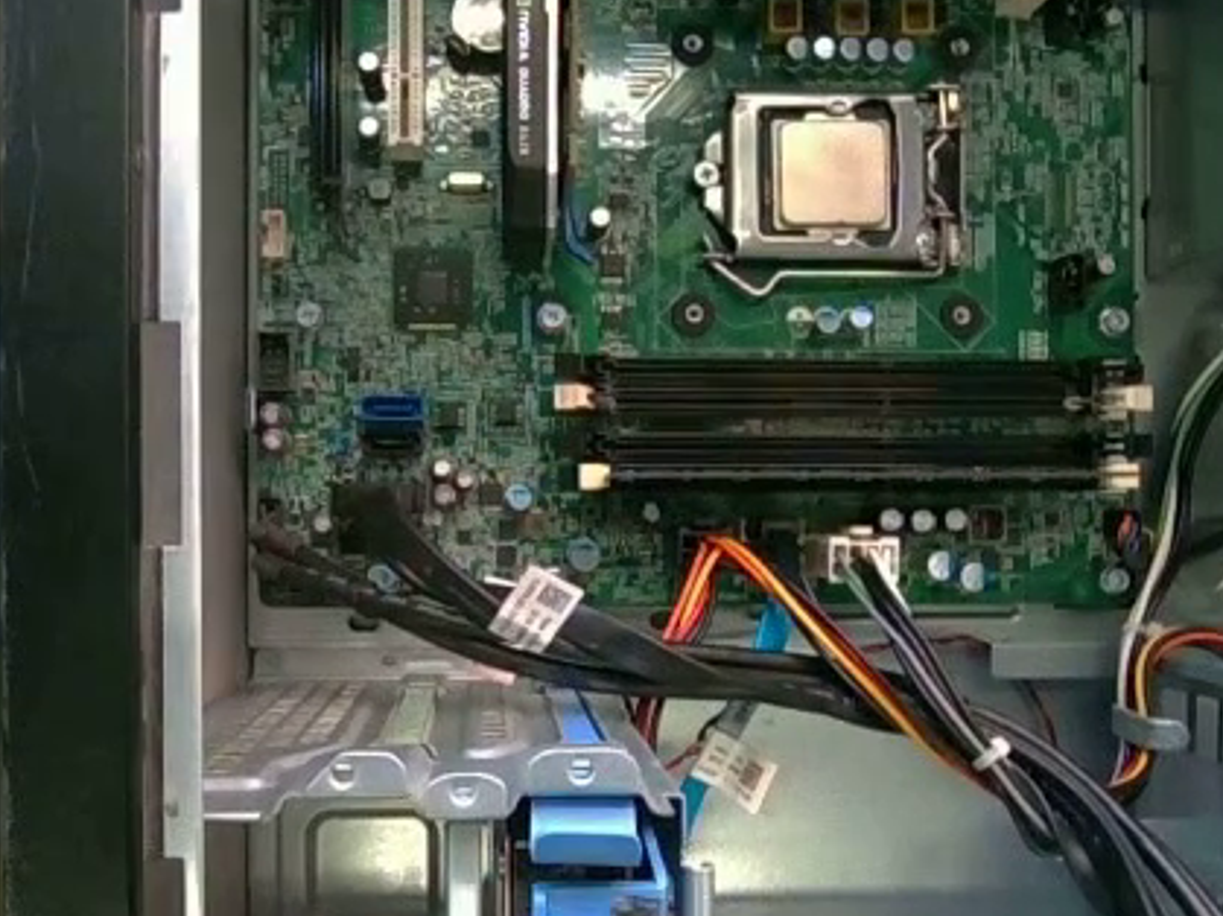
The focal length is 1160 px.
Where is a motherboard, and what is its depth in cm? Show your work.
Position in the image: (696, 202)
Edges: (255, 210), (1136, 210)
Apparent span = 1136 - 255 = 881 px
True span ≈ 24.5 cm
Distance from the camera = focal length * true span / apparent span = 1160 * 24.5 / 881 = 32.3 cm
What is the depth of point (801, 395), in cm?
31.1
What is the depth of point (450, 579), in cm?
25.3
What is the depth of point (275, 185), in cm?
31.2
